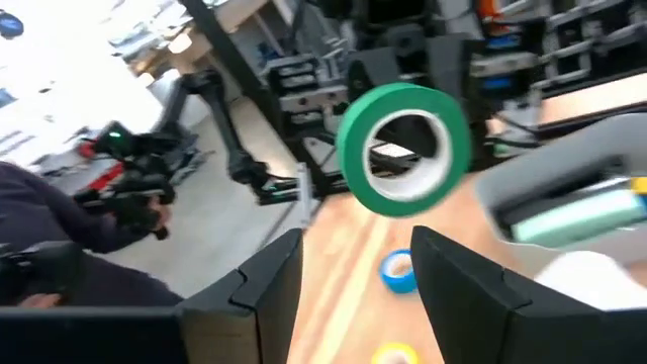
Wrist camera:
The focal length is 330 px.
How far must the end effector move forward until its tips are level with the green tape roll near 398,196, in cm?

About 6.3 centimetres

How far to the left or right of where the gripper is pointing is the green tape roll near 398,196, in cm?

Right: 2.8 centimetres

